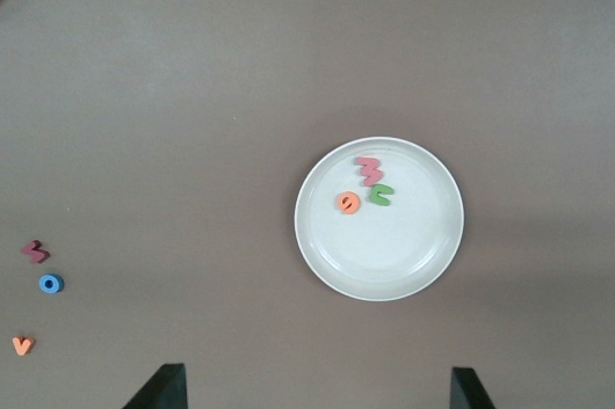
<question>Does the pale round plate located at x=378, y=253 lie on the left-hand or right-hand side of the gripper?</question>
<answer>Right, as far as I can tell.</answer>
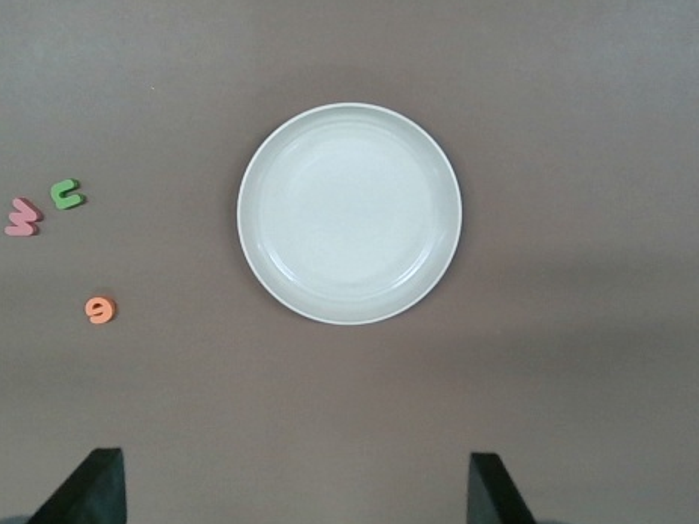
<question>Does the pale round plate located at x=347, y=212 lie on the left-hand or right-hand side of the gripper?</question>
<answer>Right, as far as I can tell.</answer>
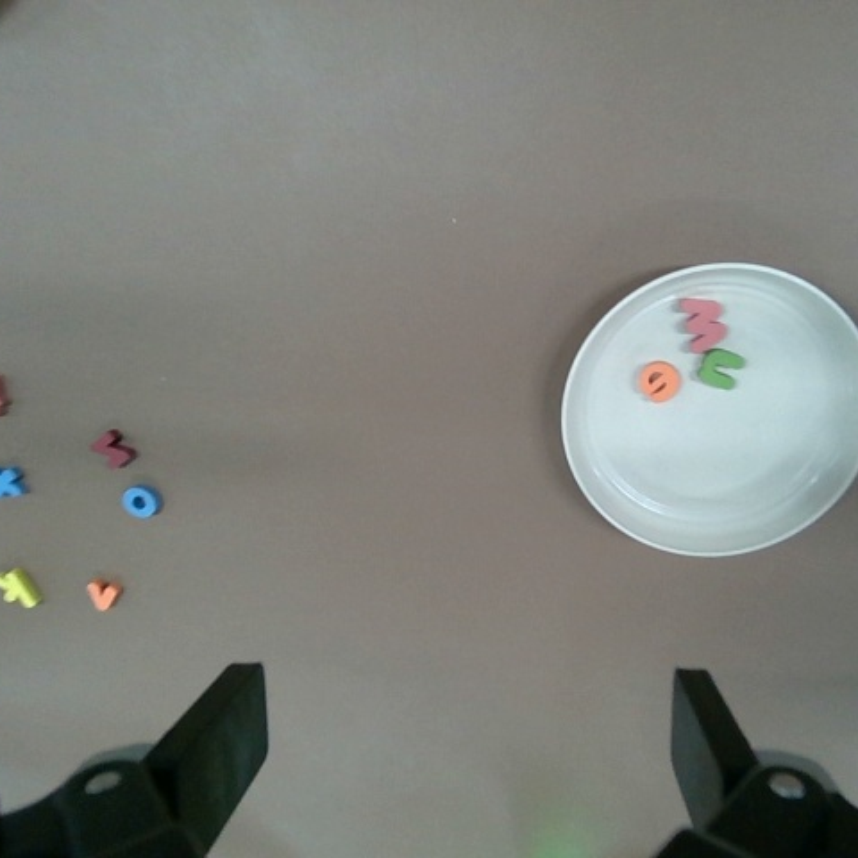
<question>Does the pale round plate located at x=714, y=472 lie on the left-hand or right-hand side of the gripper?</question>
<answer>Right, as far as I can tell.</answer>
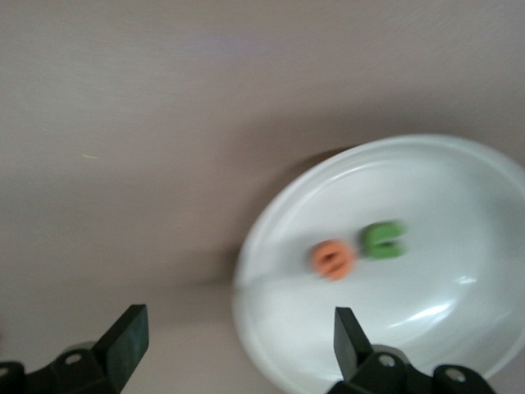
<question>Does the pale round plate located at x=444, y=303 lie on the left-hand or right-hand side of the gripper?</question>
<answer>Right, as far as I can tell.</answer>
